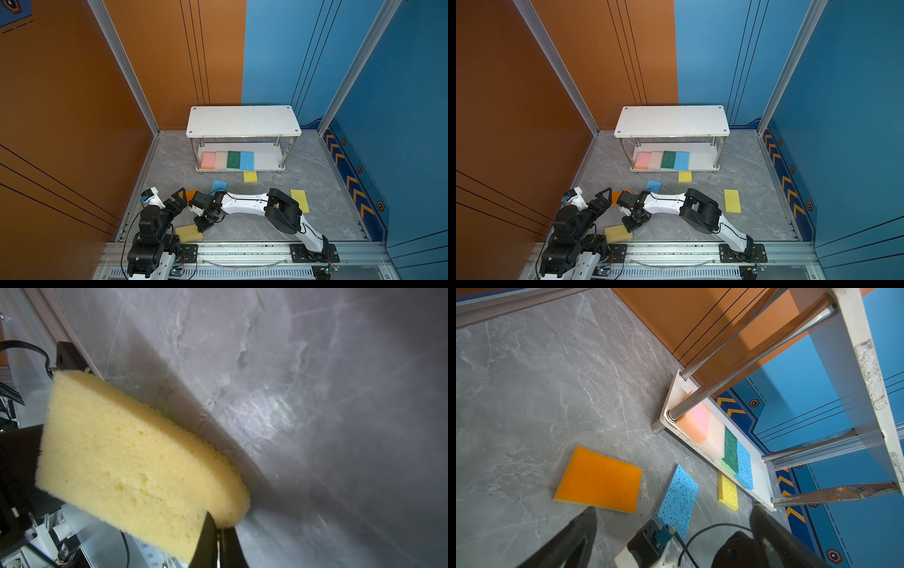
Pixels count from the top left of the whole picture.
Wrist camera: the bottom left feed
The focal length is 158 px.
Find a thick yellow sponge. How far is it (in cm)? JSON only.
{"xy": [126, 458], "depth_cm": 9.0}
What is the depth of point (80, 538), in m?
0.399
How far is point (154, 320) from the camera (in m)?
0.093
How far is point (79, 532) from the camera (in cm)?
38.4
